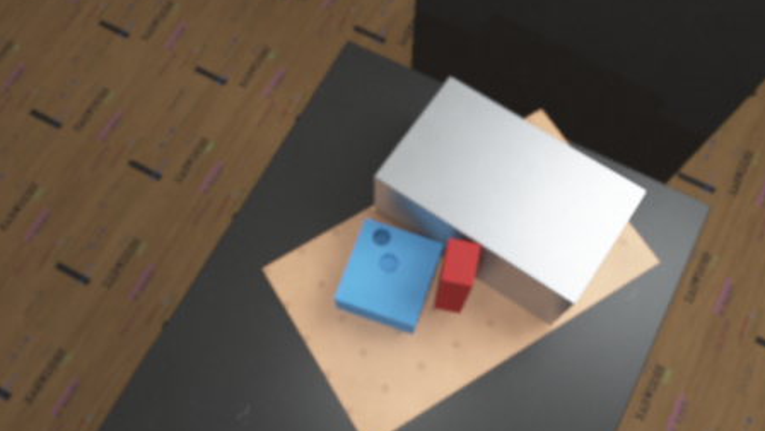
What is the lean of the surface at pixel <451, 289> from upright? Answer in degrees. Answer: 1°.
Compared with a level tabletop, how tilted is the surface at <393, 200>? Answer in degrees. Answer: 90°.
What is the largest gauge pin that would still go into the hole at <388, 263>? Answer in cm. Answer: 2.3 cm.
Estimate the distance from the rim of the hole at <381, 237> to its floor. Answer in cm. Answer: 2.1 cm.
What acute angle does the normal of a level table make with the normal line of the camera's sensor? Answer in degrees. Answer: 22°.
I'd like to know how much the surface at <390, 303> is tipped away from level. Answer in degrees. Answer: 0°.
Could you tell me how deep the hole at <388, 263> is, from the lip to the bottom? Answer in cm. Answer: 0.9 cm.
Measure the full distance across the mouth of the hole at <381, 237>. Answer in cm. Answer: 2.2 cm.
